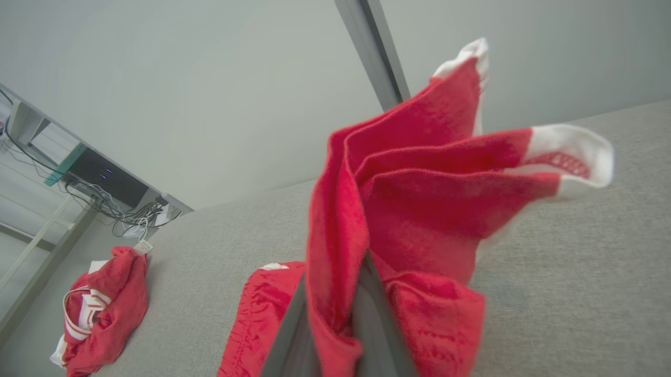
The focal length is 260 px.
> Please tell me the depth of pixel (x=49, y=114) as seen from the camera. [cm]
77 cm.
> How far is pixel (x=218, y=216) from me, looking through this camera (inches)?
Estimated at 18 in.
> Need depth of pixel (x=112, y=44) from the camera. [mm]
It's roughly 549 mm from the lens.
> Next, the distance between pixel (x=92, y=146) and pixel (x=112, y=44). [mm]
Best guess: 497 mm.
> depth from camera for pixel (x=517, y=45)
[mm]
419 mm.
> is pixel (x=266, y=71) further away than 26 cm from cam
Yes.
